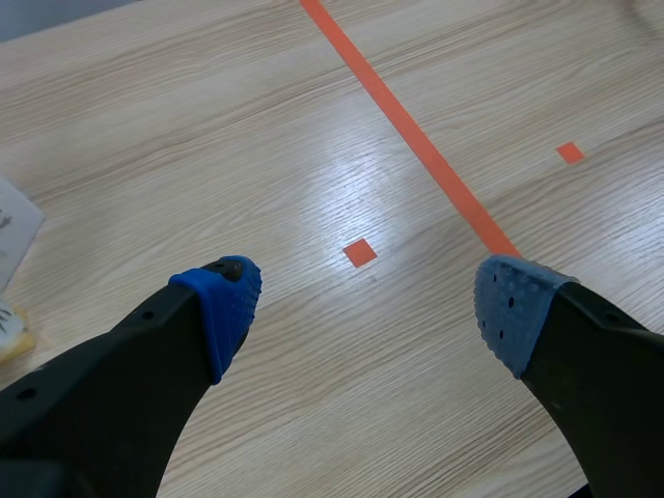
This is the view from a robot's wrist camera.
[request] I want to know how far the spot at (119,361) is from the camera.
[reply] 0.08m, roughly.
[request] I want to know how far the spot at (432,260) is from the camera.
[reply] 0.32m, roughly.
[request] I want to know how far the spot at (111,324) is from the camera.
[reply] 0.30m, roughly.
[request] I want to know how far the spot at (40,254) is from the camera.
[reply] 0.32m, roughly.
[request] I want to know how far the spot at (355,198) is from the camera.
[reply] 0.35m, roughly.
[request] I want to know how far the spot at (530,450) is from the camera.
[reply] 0.26m, roughly.
